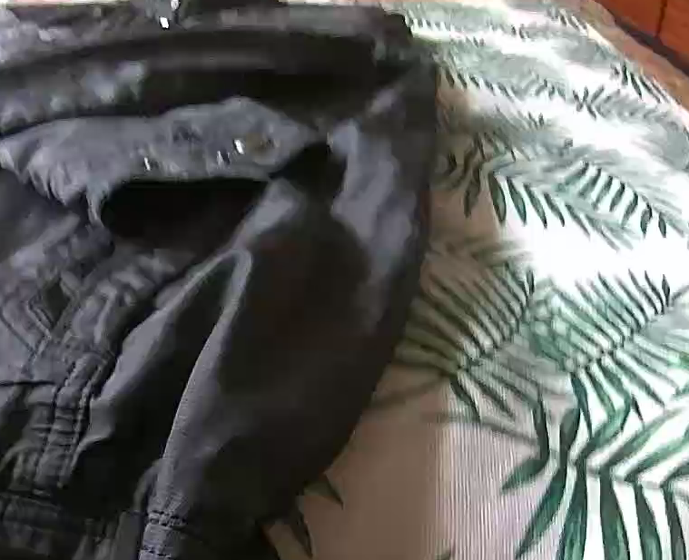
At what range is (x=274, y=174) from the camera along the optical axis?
0.803 ft

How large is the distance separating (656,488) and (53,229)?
23.3 centimetres

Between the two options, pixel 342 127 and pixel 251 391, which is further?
pixel 342 127

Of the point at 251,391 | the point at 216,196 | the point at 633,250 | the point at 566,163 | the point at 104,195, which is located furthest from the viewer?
the point at 566,163

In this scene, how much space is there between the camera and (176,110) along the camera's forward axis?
0.292 m

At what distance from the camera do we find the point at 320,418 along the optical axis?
0.448 ft

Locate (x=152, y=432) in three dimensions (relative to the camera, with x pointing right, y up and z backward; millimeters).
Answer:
(-47, -38, -129)

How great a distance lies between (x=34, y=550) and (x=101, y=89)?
0.851ft

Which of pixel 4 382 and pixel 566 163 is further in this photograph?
pixel 566 163

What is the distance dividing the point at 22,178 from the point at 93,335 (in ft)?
0.428

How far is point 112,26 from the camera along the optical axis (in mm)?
514

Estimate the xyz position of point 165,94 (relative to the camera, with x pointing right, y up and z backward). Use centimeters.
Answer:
(-9.5, 10.9, -29.6)

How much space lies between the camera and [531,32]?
1.890 feet

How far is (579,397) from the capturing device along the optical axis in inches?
6.97

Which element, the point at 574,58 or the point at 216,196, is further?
the point at 574,58

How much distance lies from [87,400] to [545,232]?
0.223 meters

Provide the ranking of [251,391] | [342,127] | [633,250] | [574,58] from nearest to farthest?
[251,391] < [633,250] < [342,127] < [574,58]

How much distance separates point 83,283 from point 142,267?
2.1 centimetres

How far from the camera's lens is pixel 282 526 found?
12.6 cm

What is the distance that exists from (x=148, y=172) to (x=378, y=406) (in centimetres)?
13.2

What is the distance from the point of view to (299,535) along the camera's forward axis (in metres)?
0.124

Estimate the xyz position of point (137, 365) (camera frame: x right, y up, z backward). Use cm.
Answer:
(-5.2, -2.1, -13.4)

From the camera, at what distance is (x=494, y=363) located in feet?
0.606
